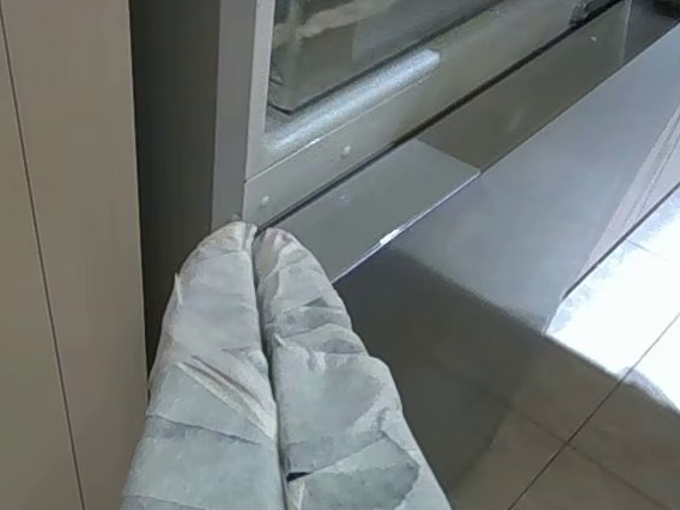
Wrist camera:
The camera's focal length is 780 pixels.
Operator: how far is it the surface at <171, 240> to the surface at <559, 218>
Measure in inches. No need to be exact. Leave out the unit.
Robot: 18
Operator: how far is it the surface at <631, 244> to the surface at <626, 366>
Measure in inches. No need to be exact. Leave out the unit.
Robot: 13
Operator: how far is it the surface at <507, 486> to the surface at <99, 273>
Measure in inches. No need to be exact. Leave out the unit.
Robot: 39
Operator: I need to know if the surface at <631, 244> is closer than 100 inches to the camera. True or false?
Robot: True.
